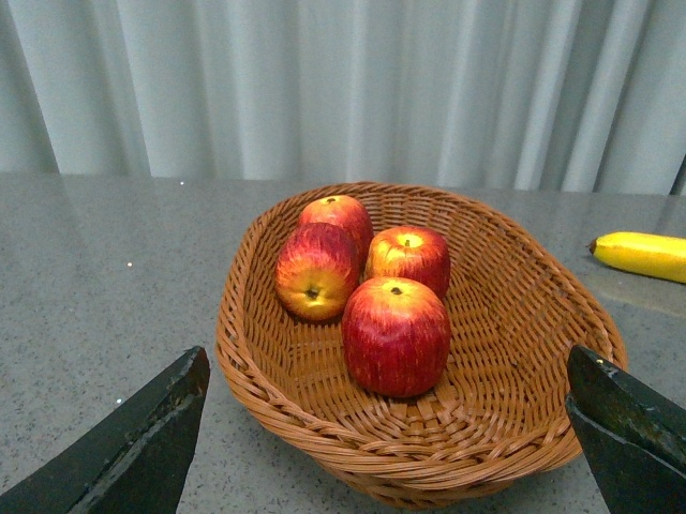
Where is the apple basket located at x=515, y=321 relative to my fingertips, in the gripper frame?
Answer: right 12.0 centimeters; down 12.8 centimeters; forward 17.7 centimeters
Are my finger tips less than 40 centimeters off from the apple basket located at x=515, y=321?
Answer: yes
